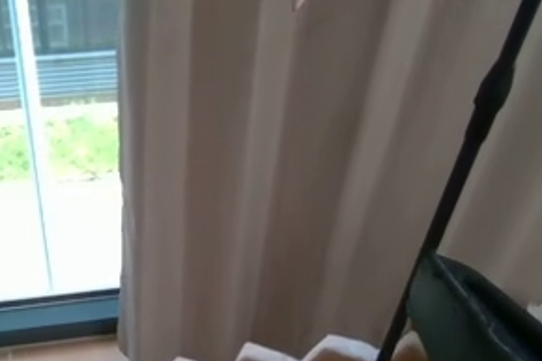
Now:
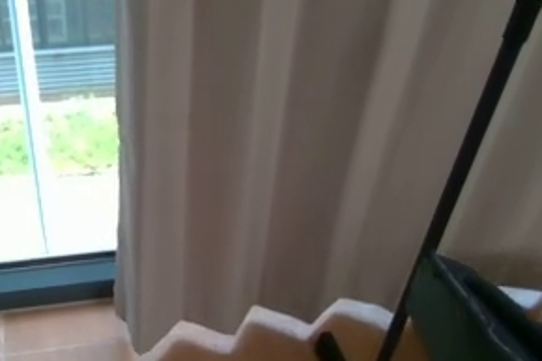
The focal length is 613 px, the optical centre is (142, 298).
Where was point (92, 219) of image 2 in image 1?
[94, 257]
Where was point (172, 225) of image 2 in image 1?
[173, 278]
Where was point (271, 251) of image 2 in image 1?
[266, 296]
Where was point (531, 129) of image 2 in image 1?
[515, 189]
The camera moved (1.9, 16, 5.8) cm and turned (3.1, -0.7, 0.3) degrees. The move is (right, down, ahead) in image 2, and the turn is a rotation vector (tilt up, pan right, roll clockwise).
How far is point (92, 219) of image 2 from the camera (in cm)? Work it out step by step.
In image 1: (94, 257)
Lens distortion: small
Corrected for the turn = (94, 257) rotated by (-3.1, 0.7, -0.3) degrees = (101, 290)
Shift in y = 290 - 219 = 71 px
Pixels from centre = 290 - 298 = -8 px
Depth = (focal length * move down - pixels from centre * move ahead) / shift = (613 * 16 - (-8) * 5.8) / 71 = (9808 - (-46.4)) / 71 = 9854.4 / 71 = 138.8 cm
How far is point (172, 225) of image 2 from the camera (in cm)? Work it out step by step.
In image 1: (173, 278)
Lens distortion: small
Corrected for the turn = (173, 278) rotated by (-3.1, 0.7, -0.3) degrees = (180, 311)
Shift in y = 311 - 225 = 86 px
Pixels from centre = 311 - 298 = 13 px
Depth = (focal length * move down - pixels from centre * move ahead) / shift = (613 * 16 - 13 * 5.8) / 86 = (9808 - 75.4) / 86 = 9732.6 / 86 = 113.2 cm
